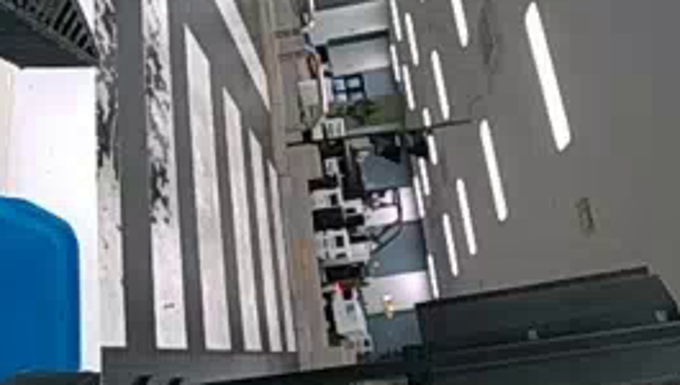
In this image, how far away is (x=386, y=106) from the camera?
805.7cm

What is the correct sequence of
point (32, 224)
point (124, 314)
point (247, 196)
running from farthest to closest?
point (247, 196), point (124, 314), point (32, 224)

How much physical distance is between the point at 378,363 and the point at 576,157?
11.143ft

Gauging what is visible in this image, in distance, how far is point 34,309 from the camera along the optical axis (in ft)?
1.337

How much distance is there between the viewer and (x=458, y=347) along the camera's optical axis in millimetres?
1597

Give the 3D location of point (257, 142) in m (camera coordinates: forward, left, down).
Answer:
(5.962, 0.888, -0.532)

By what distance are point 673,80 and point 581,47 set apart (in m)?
1.131

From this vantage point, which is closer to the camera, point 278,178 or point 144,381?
point 144,381

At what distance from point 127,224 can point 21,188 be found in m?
2.052

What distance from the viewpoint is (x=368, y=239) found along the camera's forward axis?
8089 millimetres

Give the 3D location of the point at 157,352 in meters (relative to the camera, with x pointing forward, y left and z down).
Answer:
(2.560, 0.866, 0.763)

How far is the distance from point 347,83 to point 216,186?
4522 millimetres

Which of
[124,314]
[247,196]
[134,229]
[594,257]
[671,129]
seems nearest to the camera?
[124,314]

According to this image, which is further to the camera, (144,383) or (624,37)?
(624,37)

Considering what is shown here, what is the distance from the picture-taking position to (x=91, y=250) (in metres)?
0.601

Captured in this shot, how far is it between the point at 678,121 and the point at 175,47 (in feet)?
9.582

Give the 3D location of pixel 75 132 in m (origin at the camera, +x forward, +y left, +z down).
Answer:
(0.611, 0.298, -0.068)

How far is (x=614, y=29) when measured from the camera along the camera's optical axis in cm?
357.8

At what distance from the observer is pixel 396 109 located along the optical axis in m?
8.016

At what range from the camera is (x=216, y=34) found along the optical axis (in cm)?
480.6

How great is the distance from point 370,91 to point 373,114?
0.355 m

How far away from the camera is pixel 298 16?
8264 mm

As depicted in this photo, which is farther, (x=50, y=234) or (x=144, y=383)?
(x=144, y=383)
